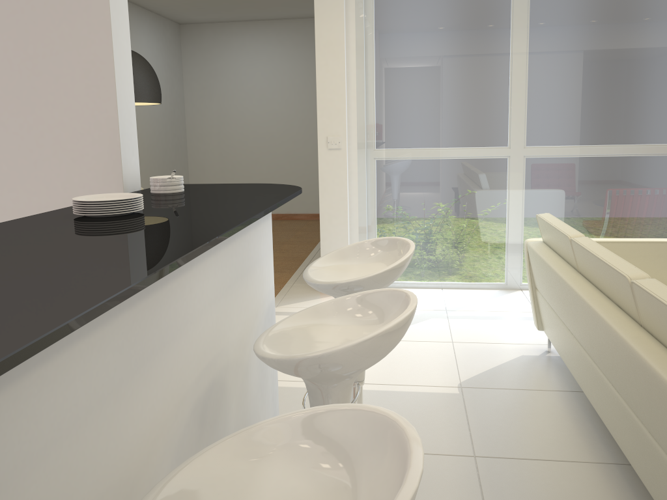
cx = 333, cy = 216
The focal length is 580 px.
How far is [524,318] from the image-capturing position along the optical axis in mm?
4394

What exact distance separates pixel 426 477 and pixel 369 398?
2.47ft

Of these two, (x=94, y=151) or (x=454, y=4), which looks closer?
(x=94, y=151)

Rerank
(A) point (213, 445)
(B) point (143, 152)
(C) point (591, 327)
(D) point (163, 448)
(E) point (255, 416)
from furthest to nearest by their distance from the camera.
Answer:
(B) point (143, 152) → (C) point (591, 327) → (E) point (255, 416) → (D) point (163, 448) → (A) point (213, 445)

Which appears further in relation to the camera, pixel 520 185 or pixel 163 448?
pixel 520 185

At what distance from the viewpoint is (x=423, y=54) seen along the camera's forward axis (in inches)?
196

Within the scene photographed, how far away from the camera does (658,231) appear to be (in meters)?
4.95

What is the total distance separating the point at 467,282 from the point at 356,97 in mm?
1941

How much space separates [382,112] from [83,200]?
3.62 m

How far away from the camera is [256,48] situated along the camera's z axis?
9183 mm

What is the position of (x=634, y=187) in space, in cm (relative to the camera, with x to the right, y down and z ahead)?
(257, -24, 492)

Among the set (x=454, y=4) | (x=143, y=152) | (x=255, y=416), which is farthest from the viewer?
(x=143, y=152)

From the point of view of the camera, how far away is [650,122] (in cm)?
483

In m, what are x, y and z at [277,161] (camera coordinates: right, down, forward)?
(-0.91, -0.90, 9.41)

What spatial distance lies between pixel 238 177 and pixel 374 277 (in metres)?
7.72

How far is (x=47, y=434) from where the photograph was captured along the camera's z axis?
906mm

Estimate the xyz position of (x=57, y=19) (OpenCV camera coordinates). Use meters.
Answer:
(-1.12, -0.80, 2.35)

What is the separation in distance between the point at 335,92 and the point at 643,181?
274cm

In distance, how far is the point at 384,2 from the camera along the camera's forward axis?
4.96m

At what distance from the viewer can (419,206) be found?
5.19 metres

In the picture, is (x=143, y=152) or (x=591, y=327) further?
(x=143, y=152)

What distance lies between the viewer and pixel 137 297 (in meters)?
1.21

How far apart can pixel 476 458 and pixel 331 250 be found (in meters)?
2.82
